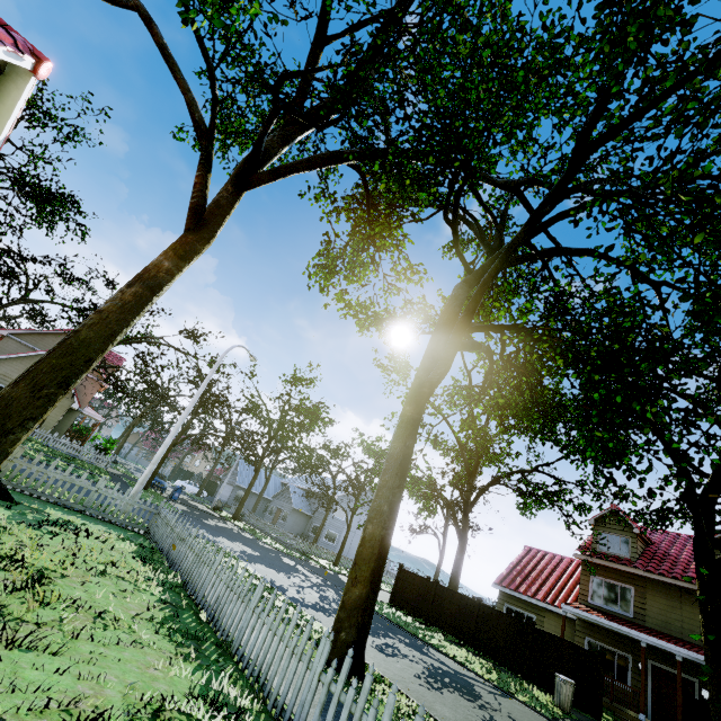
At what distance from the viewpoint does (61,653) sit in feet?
12.3

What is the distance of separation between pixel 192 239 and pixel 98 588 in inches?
399

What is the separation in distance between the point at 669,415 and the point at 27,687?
12.0m

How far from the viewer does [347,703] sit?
3.96 metres

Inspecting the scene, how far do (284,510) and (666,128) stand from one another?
49.6m

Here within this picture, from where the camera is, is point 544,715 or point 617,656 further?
point 617,656

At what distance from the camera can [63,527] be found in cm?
811

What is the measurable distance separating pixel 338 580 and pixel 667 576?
704 inches

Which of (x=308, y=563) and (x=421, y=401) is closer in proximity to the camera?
(x=421, y=401)

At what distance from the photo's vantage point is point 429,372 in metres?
10.4

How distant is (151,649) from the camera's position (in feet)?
15.4

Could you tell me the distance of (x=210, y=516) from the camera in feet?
96.0

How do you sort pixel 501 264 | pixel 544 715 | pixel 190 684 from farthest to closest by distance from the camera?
pixel 544 715
pixel 501 264
pixel 190 684

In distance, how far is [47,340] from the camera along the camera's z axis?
32500 millimetres

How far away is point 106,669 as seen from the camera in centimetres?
386

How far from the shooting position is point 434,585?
68.4 feet

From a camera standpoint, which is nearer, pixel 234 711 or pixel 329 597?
pixel 234 711

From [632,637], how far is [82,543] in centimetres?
2192

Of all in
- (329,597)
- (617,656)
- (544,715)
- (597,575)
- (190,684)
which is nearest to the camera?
(190,684)

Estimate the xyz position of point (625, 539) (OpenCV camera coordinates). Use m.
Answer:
(14.67, 9.88, 19.94)

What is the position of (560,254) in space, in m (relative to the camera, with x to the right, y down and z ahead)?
(7.67, -4.09, 13.84)

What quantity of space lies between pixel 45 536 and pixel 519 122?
14661mm

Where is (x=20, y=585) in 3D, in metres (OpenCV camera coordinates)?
(-4.39, 2.91, 4.66)
